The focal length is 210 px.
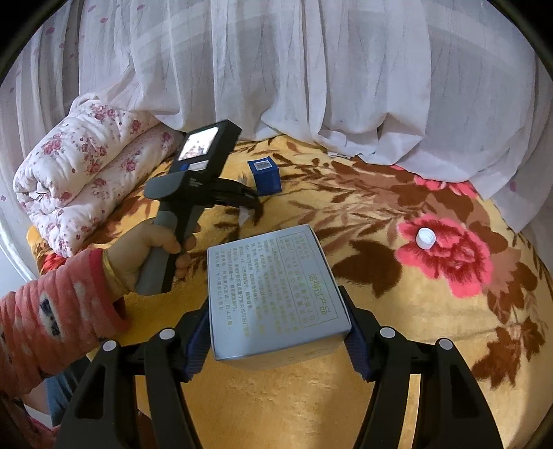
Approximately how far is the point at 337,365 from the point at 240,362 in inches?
5.25

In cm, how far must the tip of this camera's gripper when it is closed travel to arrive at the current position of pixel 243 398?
11.3

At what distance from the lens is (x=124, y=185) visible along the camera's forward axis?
445mm

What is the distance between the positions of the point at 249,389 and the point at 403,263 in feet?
0.826

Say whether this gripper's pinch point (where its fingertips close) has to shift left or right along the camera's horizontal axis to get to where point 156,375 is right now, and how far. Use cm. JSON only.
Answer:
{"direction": "left", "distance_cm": 4.0}

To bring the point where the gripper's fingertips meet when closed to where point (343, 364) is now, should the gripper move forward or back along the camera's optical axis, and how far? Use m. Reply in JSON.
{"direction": "forward", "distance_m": 0.044}

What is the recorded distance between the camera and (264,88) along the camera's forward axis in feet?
1.437

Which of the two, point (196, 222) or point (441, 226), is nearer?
point (196, 222)

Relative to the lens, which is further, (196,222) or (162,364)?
(196,222)

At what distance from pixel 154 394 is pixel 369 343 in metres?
0.077

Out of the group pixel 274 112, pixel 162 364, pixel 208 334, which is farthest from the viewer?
pixel 274 112

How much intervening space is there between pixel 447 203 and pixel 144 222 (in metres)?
0.515

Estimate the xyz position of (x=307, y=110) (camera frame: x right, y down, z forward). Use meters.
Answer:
(0.066, -0.292, 0.415)

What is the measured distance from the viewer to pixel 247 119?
50.5 cm

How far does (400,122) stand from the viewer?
1.141 feet

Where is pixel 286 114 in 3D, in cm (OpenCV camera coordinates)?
(2.0, -31.4, 47.0)

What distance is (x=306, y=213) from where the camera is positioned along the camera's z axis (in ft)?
1.149

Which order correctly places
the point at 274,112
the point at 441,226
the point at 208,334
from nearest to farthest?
the point at 208,334 < the point at 441,226 < the point at 274,112

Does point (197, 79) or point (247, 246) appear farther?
point (197, 79)

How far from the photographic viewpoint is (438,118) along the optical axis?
31.8 centimetres

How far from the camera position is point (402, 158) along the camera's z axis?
418 mm

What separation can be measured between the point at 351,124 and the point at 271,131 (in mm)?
233

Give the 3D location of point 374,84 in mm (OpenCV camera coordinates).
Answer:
(202, -326, 324)

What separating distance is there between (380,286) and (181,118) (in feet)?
1.984

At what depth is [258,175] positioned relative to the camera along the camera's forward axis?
36.3 cm

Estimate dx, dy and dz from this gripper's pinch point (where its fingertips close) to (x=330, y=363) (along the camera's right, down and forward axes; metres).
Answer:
(0.049, 0.083, 0.045)

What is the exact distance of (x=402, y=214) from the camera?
328 mm
